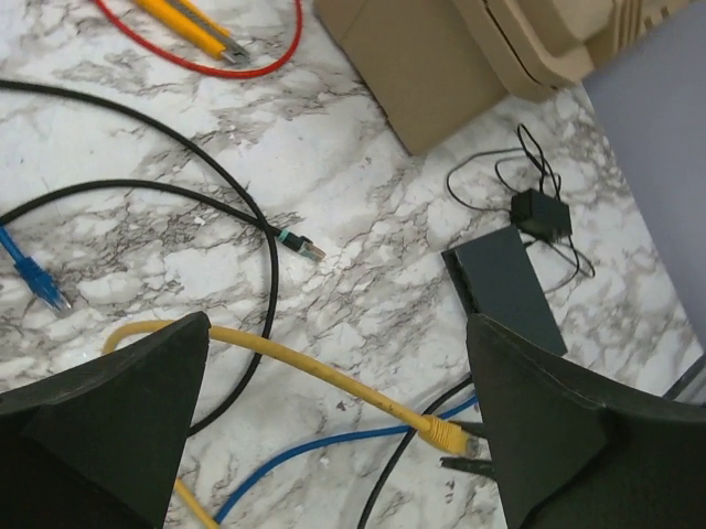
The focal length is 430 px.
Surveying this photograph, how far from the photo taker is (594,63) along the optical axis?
33.7 centimetres

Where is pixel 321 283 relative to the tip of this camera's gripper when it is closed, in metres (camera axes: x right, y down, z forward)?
(-0.025, -0.006, 0.242)

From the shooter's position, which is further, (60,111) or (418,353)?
(418,353)

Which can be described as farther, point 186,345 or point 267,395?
point 267,395

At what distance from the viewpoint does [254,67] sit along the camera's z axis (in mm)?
411

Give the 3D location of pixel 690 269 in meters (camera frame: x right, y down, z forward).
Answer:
(0.521, -0.001, 0.669)

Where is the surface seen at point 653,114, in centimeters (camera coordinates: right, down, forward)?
(44.5, -23.4, 64.0)

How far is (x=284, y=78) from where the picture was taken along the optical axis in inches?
16.71

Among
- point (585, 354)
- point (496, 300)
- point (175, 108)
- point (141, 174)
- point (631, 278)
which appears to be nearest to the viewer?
point (141, 174)

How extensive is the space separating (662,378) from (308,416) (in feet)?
1.742

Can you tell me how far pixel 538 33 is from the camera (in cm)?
30.4

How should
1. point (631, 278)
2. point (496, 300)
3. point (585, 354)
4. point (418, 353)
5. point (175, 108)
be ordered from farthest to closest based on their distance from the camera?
1. point (631, 278)
2. point (585, 354)
3. point (496, 300)
4. point (418, 353)
5. point (175, 108)

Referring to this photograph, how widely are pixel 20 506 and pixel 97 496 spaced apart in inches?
0.74

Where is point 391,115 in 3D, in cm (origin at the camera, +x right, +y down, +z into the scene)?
(3.6, -16.3, 45.5)

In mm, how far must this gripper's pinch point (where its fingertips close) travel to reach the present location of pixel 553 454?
81

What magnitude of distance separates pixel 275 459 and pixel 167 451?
0.239 m

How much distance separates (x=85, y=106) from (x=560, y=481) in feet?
1.286

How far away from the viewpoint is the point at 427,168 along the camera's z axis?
19.08 inches

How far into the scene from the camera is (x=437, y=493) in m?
0.396

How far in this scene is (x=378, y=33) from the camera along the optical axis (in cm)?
40.6

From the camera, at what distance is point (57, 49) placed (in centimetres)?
33.3

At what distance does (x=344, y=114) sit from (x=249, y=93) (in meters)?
0.099

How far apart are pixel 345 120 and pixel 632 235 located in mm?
488

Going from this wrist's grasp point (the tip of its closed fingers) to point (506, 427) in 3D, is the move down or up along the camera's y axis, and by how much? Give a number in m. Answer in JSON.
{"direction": "down", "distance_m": 0.021}

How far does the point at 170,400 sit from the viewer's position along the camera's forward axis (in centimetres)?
11.7

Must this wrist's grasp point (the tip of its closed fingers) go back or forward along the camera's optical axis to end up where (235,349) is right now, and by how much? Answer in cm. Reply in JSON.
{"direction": "forward", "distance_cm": 19.3}

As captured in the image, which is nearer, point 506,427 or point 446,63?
point 506,427
